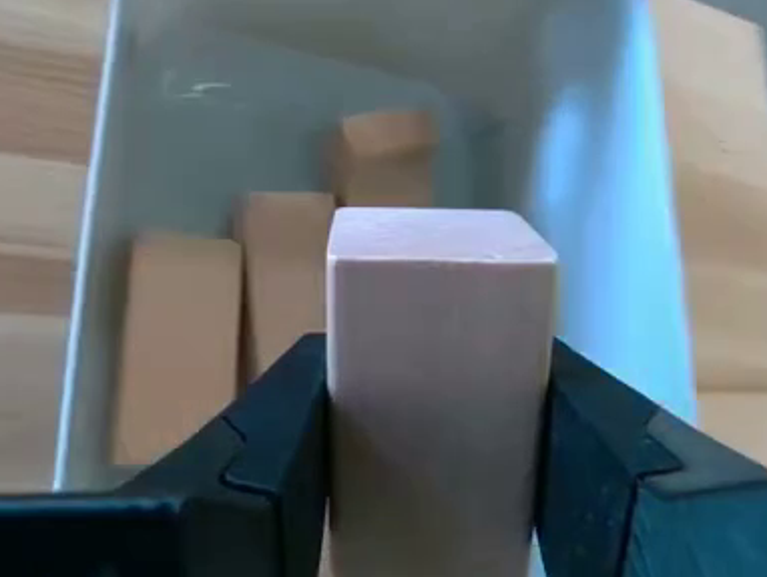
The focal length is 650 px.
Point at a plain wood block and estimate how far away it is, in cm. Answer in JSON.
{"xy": [386, 139], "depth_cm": 21.2}
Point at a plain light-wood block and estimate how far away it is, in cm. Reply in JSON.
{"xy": [444, 274], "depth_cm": 8.0}
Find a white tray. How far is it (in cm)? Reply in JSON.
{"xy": [278, 35], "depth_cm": 22.1}
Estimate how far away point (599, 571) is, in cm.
7.0
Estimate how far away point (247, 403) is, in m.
0.08
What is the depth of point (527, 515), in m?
0.09
